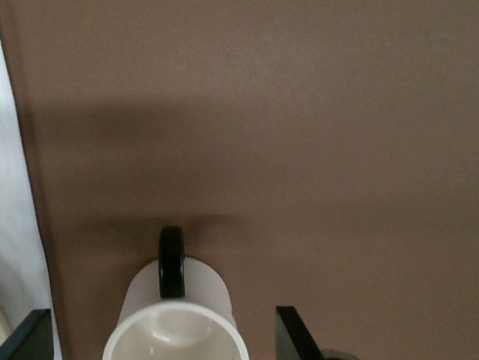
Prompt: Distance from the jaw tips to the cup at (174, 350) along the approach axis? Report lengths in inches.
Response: 6.0in

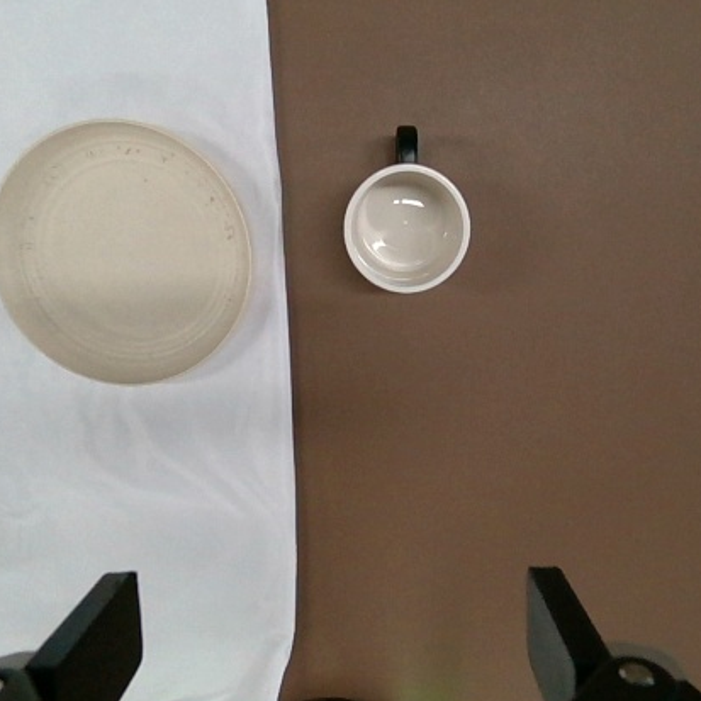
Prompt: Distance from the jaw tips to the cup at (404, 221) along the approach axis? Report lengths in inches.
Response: 16.6in

